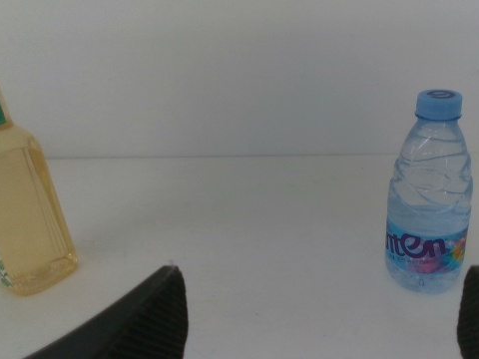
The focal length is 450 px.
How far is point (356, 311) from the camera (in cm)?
36.9
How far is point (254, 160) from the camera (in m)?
0.64
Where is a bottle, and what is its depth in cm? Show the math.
Location: (431, 182)
Edges: (422, 291), (438, 90)
Size in the image = √((438 − 422)² + (291 − 90)²) = 202 px
Actual size ≈ 16.3 cm
Distance = focal length × actual size / size in the image = 450 × 16.3 / 202 = 36.3 cm
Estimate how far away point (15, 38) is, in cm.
58.2
